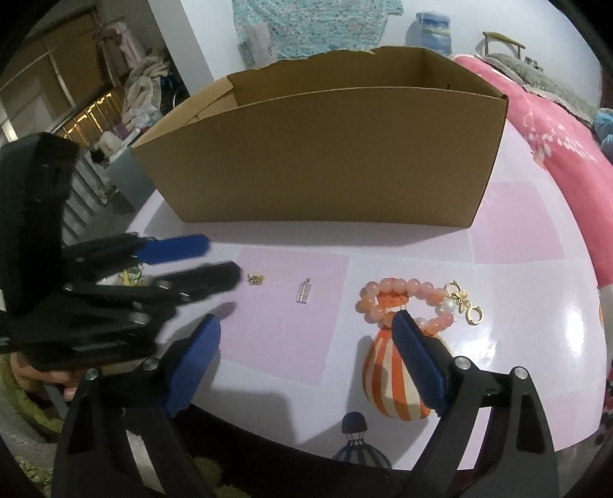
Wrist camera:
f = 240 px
front-most of the silver pendant at 305,293, the grey panel at 122,173: The silver pendant.
sensor-to-painted striped balloon at 395,379 distance: 11.6 cm.
depth reading for the gold clasp at 466,302: 12.7 cm.
closest to lens, the open cardboard box at 326,153 or the surface at 143,159: The open cardboard box at 326,153.
lens-to-surface at 394,415 distance: 10.4 cm.
depth to the surface at 262,328: 15.8 cm.
the surface at 307,408 distance to camera: 11.9 cm.
